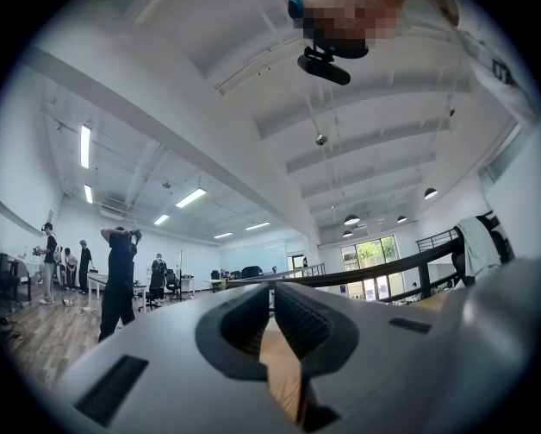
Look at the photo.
The real-world distance between the point at (243, 238) and the point at (334, 163) is approximately 15.8 ft.
The actual distance between the point at (363, 164) and the point at (209, 191) is close to 16.2 ft.
The point at (209, 191) appears at a camera distance of 12.5 ft.
From the viewpoint of this photo, the point at (243, 238) is 19.7 ft away.
The scene depth at the point at (334, 163) is 11.0 ft.
From the lens, the point at (182, 201) is about 9.4 ft away.
Measured from the camera, the closer of the point at (363, 164) and the point at (279, 258) is the point at (363, 164).
